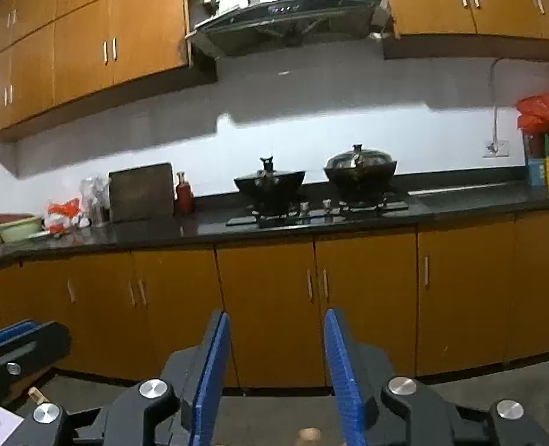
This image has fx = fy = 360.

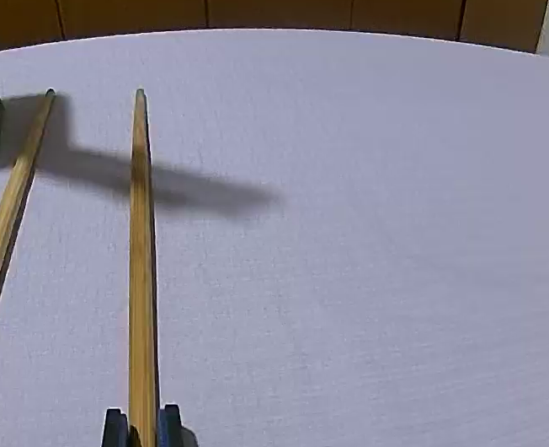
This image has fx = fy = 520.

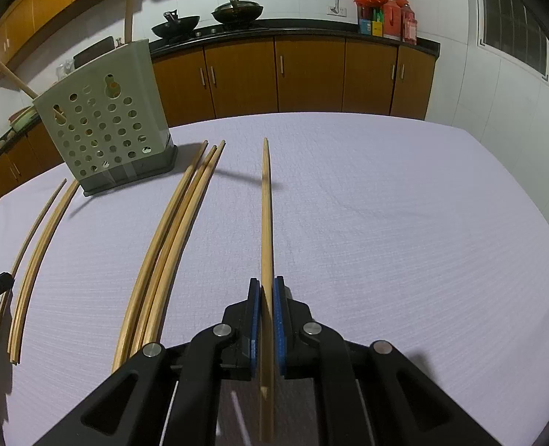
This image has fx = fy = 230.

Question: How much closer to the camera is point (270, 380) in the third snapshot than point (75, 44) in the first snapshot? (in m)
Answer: 1.49 metres

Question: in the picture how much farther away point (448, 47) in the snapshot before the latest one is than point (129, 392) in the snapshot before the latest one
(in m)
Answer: 0.22 metres

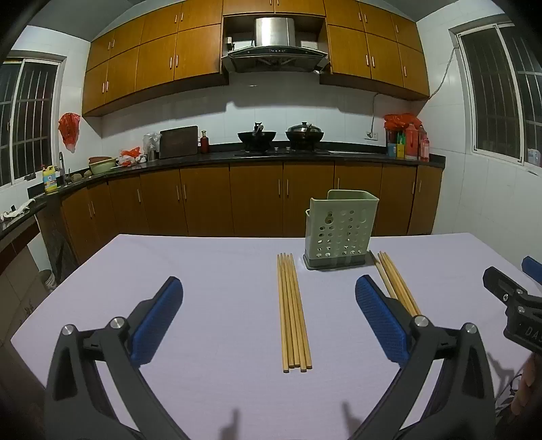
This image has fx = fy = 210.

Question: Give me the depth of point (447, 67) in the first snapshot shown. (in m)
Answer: 1.69 metres

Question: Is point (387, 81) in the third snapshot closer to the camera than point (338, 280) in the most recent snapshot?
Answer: no

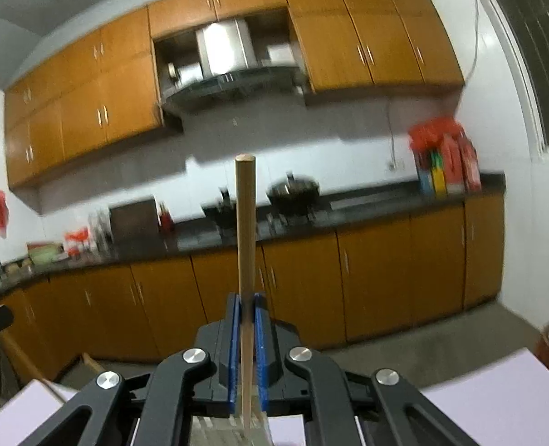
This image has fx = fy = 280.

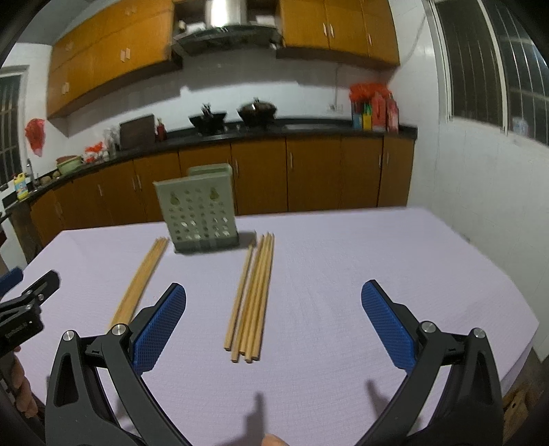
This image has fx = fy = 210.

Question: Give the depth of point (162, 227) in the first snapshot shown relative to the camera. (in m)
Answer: 1.69 metres

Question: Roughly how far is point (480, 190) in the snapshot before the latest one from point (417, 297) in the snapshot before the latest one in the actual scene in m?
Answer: 0.78 metres

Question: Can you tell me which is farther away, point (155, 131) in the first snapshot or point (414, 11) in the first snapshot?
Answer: point (155, 131) in the first snapshot

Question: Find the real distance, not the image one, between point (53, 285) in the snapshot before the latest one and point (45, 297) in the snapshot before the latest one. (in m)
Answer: 0.12 metres

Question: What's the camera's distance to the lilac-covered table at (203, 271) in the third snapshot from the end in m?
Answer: 0.41 metres

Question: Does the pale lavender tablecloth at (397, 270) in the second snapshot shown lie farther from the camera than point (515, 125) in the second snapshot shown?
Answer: no

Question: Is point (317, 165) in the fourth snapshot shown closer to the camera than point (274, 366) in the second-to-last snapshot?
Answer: no

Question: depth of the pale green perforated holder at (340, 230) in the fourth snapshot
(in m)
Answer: 0.38 metres

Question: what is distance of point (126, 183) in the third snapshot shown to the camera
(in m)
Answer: 0.22 metres

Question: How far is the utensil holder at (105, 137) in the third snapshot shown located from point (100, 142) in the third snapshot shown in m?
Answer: 0.01 metres

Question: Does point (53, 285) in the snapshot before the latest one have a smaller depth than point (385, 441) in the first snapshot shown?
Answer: no

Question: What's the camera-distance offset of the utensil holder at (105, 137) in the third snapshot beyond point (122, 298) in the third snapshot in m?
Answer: 0.04 metres

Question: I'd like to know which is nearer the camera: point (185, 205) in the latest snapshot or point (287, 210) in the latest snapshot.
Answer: point (185, 205) in the latest snapshot

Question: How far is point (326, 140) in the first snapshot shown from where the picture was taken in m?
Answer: 1.86 metres

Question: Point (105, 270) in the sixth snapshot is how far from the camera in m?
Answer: 0.33 metres

